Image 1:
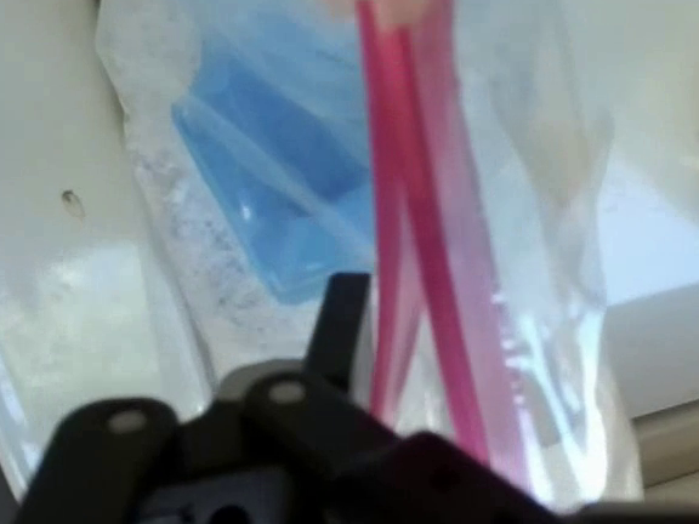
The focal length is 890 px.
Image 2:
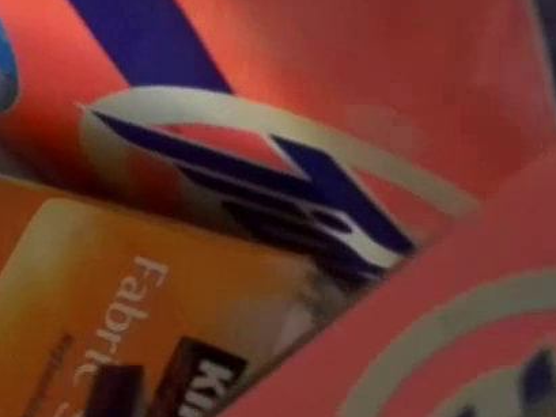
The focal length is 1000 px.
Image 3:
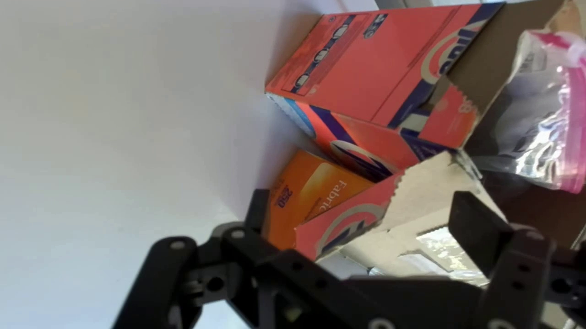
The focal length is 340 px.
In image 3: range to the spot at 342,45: 280 millimeters
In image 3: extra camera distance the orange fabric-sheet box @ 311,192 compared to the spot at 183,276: 222 millimeters
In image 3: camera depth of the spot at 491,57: 174 millimeters
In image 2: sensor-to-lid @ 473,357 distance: 108 millimeters
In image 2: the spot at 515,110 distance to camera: 150 millimeters
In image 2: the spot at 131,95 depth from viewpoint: 213 millimeters
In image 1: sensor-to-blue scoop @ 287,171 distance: 260 millimeters
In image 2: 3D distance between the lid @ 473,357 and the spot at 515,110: 54 millimeters
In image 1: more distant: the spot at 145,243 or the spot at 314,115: the spot at 145,243
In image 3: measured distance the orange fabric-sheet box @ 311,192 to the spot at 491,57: 185 millimeters
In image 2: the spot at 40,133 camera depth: 263 millimeters
